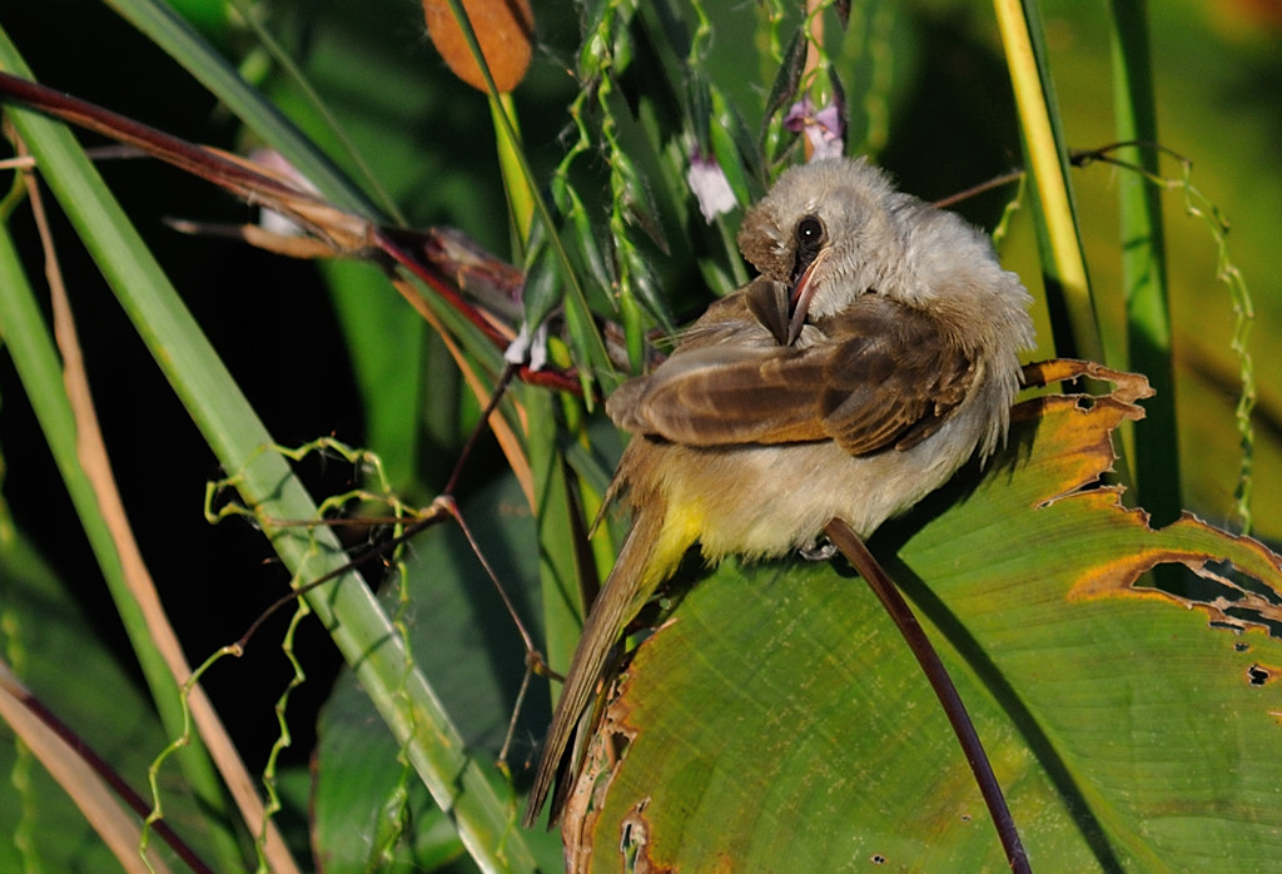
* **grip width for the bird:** 61 millimeters
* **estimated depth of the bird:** 352 millimeters
